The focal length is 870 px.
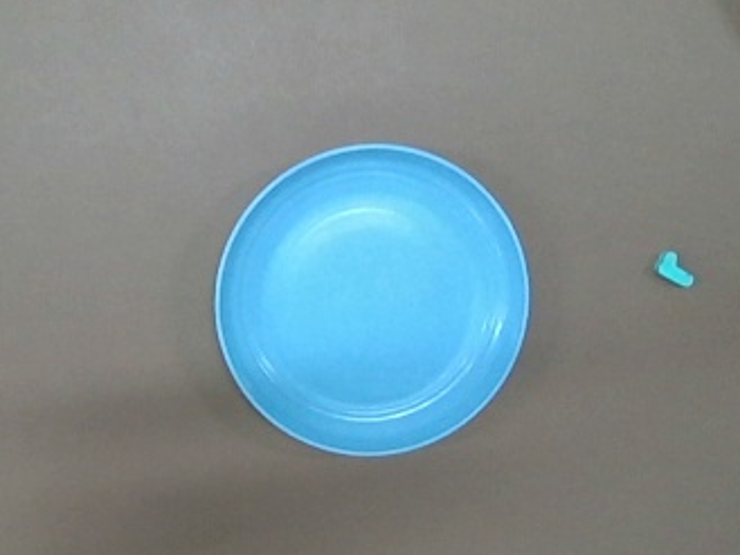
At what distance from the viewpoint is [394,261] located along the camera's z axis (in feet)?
1.86

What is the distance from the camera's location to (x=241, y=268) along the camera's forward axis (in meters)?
0.55

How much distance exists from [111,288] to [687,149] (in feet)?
1.25

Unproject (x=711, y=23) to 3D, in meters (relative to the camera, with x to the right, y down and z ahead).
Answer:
(0.212, -0.158, 0.589)

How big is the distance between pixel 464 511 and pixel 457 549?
28 millimetres

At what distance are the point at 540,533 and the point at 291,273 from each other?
251 mm

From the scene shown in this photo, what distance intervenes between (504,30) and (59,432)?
0.39m

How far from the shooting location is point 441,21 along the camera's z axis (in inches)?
22.18

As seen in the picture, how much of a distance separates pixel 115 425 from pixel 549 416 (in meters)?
0.29

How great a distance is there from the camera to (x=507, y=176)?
58.0cm

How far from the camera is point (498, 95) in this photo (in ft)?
1.88

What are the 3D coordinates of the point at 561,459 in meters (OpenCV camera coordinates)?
(0.128, 0.124, 0.605)

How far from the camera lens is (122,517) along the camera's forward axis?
56.5 centimetres

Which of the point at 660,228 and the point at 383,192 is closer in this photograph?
the point at 383,192

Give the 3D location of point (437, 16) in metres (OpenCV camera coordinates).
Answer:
(0.040, -0.161, 0.563)

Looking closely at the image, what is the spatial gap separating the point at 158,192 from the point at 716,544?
1.484ft

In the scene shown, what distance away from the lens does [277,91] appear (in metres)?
0.55

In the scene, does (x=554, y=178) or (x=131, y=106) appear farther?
(x=554, y=178)

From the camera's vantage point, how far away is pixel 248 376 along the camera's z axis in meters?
0.55

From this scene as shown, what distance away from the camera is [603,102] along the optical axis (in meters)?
0.58

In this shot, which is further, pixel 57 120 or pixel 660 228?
pixel 660 228
